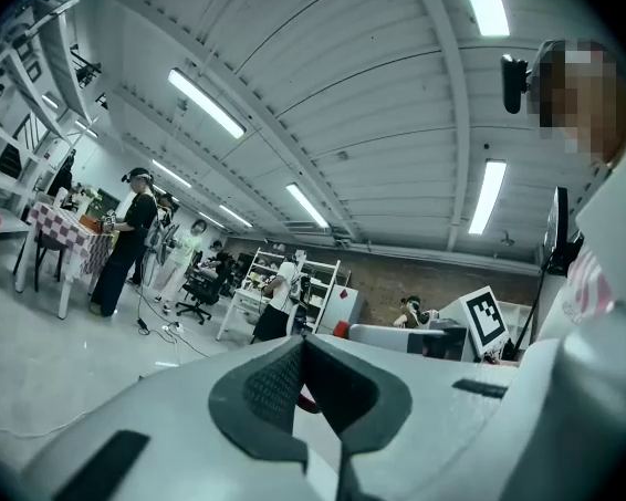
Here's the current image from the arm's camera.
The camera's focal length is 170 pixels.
Seen from the camera, the point at (x=352, y=251) lies at a depth of 4.17 m.
Seen from the camera, the point at (x=244, y=207) lies at a depth of 4.66 m.
Seen from the camera, the point at (x=376, y=184) lies at a depth of 2.38 m.
Seen from the camera, the point at (x=357, y=275) lies at a depth of 3.85 m.
Seen from the camera, the point at (x=411, y=308) lies at a depth of 2.20 m.
Seen from the camera, the point at (x=325, y=236) lies at a depth of 4.15 m.
